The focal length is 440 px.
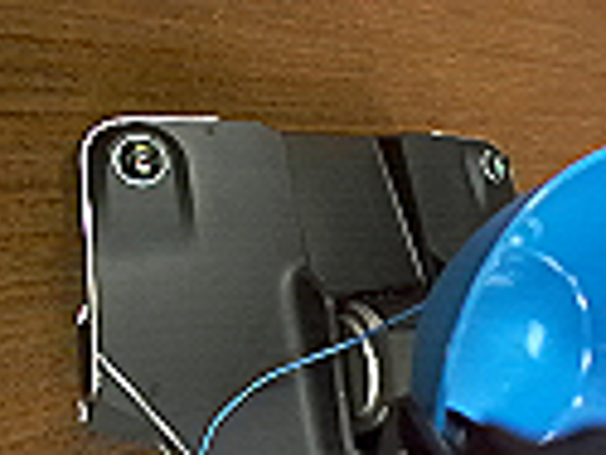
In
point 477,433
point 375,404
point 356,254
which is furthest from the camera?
point 356,254

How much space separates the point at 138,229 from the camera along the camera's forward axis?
1.533 feet

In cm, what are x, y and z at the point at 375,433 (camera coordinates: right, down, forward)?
(8.1, 22.8, 48.0)

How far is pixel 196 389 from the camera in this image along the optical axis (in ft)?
1.432

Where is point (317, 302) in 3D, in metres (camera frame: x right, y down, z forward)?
(0.016, 0.081, 0.475)

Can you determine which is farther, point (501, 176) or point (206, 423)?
point (501, 176)

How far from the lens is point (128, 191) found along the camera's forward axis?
0.473m

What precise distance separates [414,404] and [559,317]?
3.34 inches

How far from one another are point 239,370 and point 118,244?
175mm

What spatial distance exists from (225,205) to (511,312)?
0.377 meters

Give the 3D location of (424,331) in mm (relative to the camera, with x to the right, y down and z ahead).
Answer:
(46, 40, 164)

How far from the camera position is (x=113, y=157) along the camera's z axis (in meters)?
0.473

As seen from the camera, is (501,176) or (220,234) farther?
(501,176)

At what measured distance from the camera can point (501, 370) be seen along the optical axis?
18.0 cm

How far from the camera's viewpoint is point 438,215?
2.075 ft

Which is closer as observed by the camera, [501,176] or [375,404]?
[375,404]

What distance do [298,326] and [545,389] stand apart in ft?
1.046

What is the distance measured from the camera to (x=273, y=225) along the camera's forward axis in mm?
520

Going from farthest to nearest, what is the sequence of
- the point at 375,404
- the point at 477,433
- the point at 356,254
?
1. the point at 356,254
2. the point at 375,404
3. the point at 477,433

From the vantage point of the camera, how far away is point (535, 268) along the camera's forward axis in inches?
7.13

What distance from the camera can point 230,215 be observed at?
0.506 meters

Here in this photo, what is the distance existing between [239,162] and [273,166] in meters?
0.042

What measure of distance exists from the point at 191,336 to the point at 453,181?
44.4 cm
